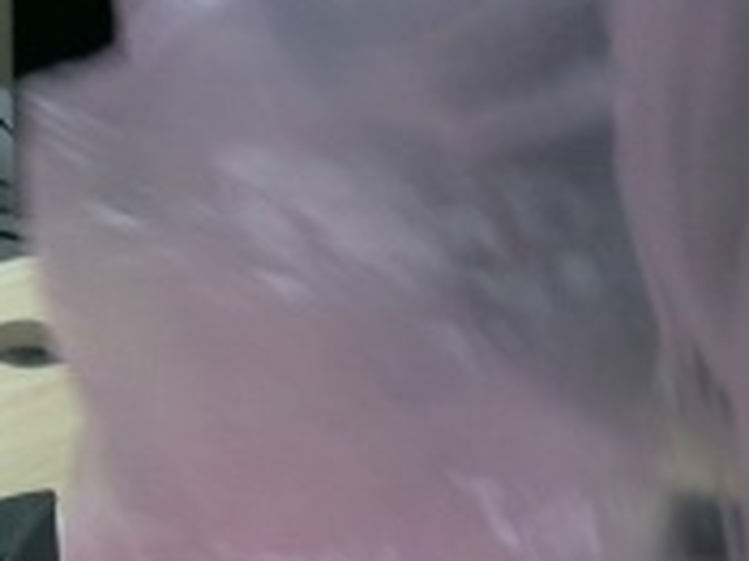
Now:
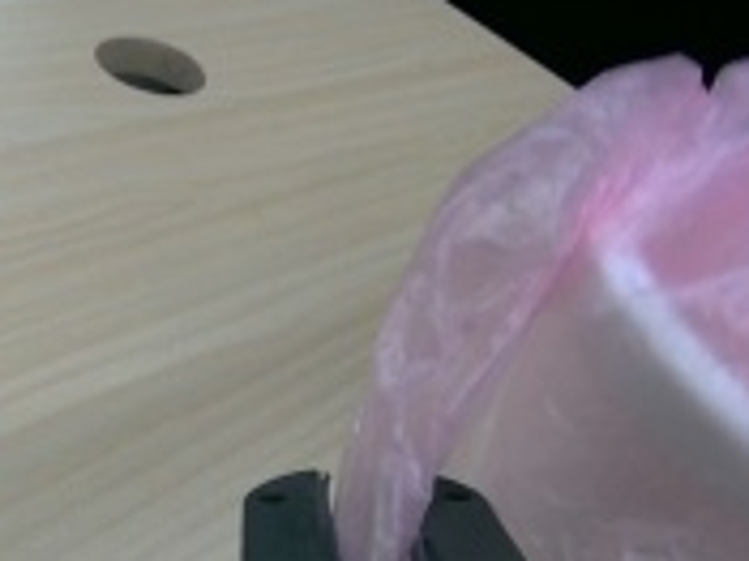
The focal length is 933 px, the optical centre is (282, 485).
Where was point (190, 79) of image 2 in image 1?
[62, 347]
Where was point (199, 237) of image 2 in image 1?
[56, 487]
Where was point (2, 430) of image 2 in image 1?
out of view
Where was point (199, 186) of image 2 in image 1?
[60, 442]
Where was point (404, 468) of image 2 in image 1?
out of view
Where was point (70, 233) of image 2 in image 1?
out of view
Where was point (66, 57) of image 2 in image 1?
out of view
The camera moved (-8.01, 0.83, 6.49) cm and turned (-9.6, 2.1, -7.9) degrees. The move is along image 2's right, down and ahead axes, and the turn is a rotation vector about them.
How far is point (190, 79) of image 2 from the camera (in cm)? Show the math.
Same point in image 1: (62, 347)
Lens distortion: small
With the camera's turn undone = (62, 347) rotated by (9.6, -2.1, 7.9) degrees = (49, 146)
Parallax in x = 49 − 190 = -141 px
Pixels from centre = 49 − 282 = -233 px
Depth = (focal length × move right − pixels from centre × move ahead) ÷ parallax = (933 × (-8.01) − (-233) × 6.49) ÷ (-141) = (-7473.33 − (-1512.17)) ÷ (-141) = -5961.16 ÷ (-141) = 42.3 cm
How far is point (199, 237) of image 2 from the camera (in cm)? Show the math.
Same point in image 1: (56, 487)
Lens distortion: small
With the camera's turn undone = (56, 487) rotated by (9.6, -2.1, 7.9) degrees = (28, 294)
Parallax in x = 28 − 199 = -171 px
Pixels from centre = 28 − 282 = -254 px
Depth = (focal length × move right − pixels from centre × move ahead) ÷ parallax = (933 × (-8.01) − (-254) × 6.49) ÷ (-171) = (-7473.33 − (-1648.46)) ÷ (-171) = -5824.87 ÷ (-171) = 34.1 cm
